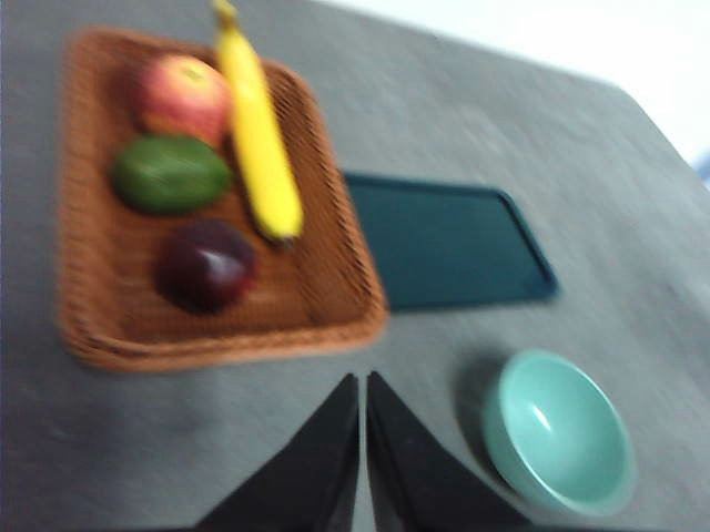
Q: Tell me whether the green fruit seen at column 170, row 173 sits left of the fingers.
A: yes
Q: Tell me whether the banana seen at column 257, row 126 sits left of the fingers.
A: yes
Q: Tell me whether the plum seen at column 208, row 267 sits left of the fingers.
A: yes
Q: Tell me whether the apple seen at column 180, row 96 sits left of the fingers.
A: yes
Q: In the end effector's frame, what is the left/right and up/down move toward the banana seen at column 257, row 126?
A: left by 8.7 cm, up by 3.4 cm
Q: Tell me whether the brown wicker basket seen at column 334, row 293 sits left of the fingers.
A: yes
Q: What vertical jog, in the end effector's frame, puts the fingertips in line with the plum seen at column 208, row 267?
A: down by 3.7 cm
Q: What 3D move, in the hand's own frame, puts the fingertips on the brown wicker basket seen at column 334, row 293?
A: left by 2.3 cm, down by 7.8 cm, forward by 23.8 cm
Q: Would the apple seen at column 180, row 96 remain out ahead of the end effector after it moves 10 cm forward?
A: yes
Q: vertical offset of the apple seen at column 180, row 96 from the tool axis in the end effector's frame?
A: up by 5.8 cm
